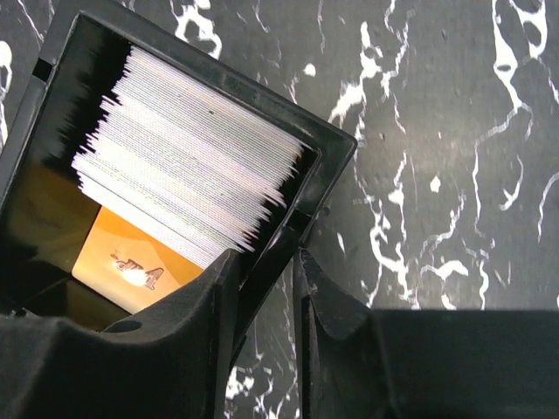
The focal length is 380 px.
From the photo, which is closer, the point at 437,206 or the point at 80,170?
the point at 80,170

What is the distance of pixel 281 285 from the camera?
0.734ft

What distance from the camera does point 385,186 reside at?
20.5 cm

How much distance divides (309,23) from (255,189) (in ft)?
0.341

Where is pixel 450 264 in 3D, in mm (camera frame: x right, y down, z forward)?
(94, 31, 206)

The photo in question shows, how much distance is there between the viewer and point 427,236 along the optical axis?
206 millimetres

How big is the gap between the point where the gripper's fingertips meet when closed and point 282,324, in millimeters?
93

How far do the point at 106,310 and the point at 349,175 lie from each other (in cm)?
14.4

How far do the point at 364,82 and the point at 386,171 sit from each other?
4.8cm

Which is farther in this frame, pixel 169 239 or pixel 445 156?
pixel 445 156

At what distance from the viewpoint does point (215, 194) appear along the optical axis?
0.158 m

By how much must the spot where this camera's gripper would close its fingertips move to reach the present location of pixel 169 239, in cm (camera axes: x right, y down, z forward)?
(-4.3, -0.6, 2.0)

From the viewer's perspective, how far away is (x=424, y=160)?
20.0cm

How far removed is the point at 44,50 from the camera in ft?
0.461

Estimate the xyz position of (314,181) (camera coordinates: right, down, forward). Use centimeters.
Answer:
(1.3, -1.0, 13.8)

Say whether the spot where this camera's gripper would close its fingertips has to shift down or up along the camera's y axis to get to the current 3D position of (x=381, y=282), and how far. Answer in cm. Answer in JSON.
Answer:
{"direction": "down", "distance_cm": 2.2}

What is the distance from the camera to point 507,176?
7.67 inches

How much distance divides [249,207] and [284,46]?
9.9cm

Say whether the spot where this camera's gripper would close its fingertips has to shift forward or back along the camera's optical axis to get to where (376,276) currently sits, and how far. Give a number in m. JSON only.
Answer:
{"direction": "forward", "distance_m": 0.064}

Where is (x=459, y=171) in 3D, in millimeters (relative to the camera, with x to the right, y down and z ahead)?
(95, -20, 198)

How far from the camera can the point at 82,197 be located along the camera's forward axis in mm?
177

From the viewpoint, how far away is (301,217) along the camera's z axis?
0.141m

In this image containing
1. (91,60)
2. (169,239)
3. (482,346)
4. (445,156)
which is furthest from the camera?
(445,156)

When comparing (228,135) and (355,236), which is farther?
(355,236)

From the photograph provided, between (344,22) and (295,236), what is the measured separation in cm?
12.3

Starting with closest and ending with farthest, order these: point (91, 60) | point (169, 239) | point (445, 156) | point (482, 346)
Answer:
point (482, 346) < point (91, 60) < point (169, 239) < point (445, 156)

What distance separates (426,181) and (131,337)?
0.177 metres
